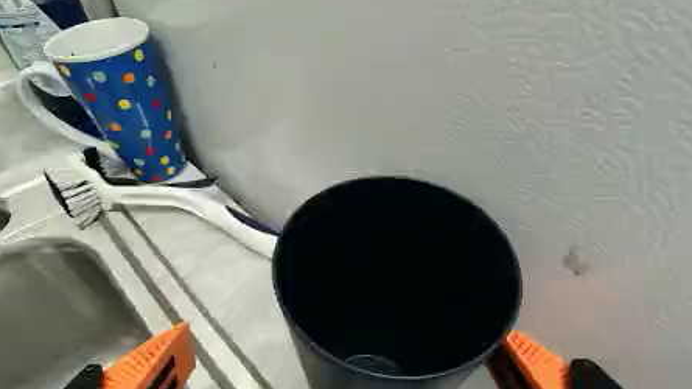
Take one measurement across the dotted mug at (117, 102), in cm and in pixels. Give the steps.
Actual size ≈ 12.8 cm
Edge pixels: (40, 121), (169, 90)
Size in the image = sqrt((169 - 40)^2 + (121 - 90)^2) = 133 px
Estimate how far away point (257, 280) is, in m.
0.327
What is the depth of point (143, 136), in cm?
36.7
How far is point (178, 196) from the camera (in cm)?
36.6
